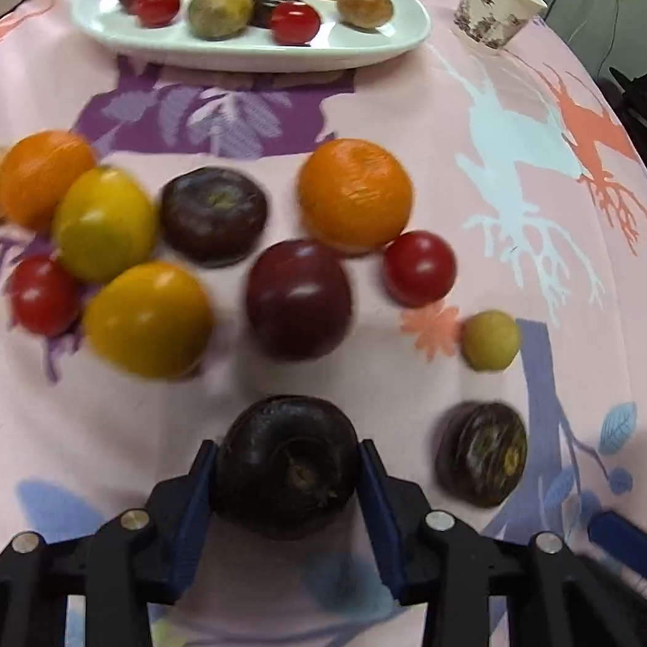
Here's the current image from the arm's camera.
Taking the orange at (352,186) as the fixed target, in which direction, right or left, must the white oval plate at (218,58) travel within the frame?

Right

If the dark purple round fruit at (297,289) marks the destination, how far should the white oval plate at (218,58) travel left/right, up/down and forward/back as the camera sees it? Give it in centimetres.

3.6 cm to the right, then 12.5 cm down, then 2.9 cm back

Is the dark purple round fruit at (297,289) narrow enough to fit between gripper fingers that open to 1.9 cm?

No

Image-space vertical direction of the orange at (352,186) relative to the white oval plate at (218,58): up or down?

Down

